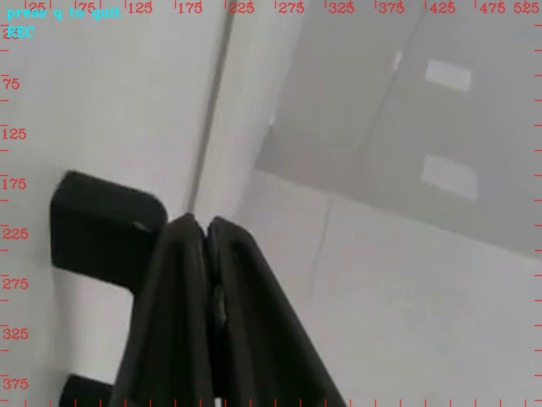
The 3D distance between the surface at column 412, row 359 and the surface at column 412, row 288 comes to 14.8 centimetres.
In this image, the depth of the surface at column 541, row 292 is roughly 113.2 centimetres.
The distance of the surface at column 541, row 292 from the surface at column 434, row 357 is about 27.9 centimetres.
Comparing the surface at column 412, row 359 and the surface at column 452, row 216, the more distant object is the surface at column 452, row 216.
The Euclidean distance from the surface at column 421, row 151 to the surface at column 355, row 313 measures 35.7 centimetres.
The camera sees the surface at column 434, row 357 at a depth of 97.8 centimetres.
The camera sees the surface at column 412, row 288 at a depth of 107.4 centimetres.
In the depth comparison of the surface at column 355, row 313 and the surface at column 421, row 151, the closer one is the surface at column 355, row 313.
